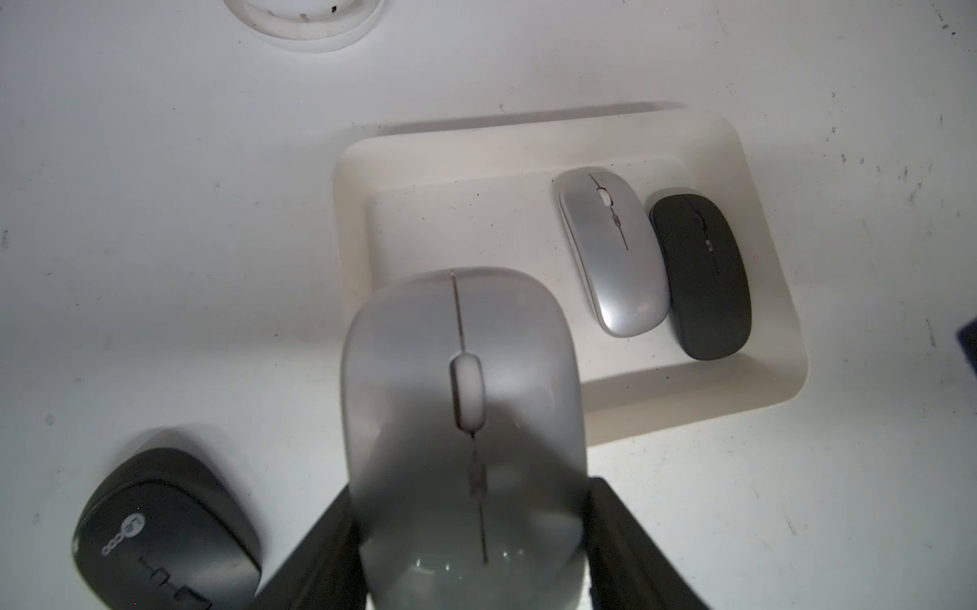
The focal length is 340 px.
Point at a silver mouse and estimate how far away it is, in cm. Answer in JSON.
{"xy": [463, 412], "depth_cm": 6.8}
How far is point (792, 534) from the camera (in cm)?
23.2
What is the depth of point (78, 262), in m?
0.214
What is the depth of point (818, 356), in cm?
25.8
